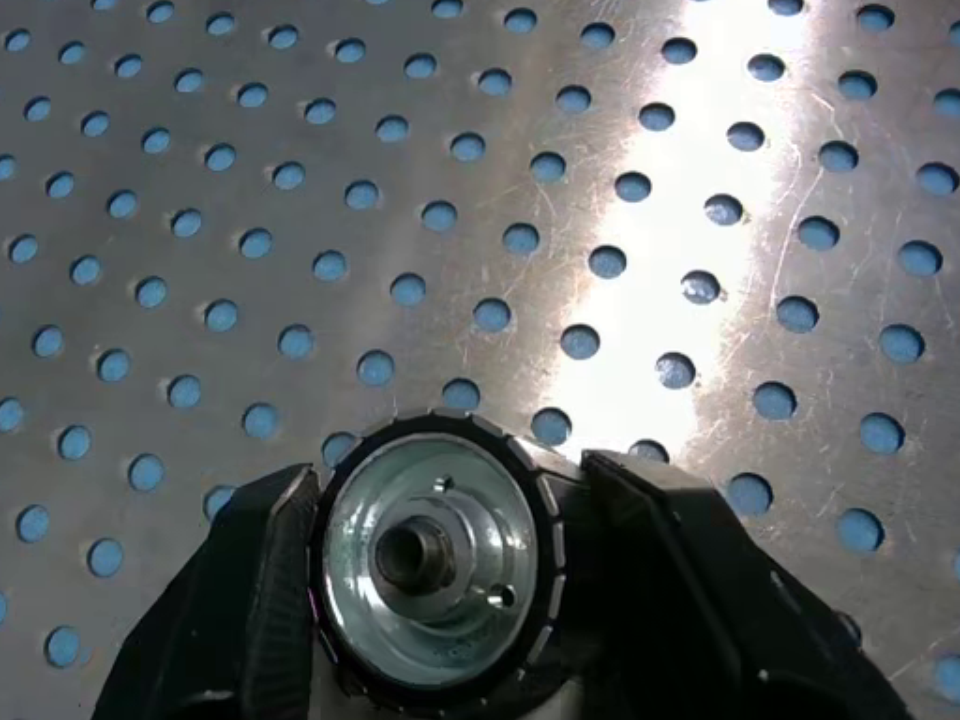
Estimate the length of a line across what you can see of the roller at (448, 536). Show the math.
Real span ≈ 4.1 cm
Endpoints: (414, 714), (473, 415)
Span in pixels = √((473 - 414)² + (714 - 415)²) = 305 px
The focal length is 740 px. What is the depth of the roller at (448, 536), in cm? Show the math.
Depth = focal length × real span / span in pixels = 740 × 4.1 / 305 = 9.9 cm
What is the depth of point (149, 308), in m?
0.135
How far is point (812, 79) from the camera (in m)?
0.126
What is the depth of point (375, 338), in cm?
12.4
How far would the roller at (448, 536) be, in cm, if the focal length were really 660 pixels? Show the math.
Depth = focal length × real span / span in pixels = 660 × 4.1 / 305 = 8.9 cm
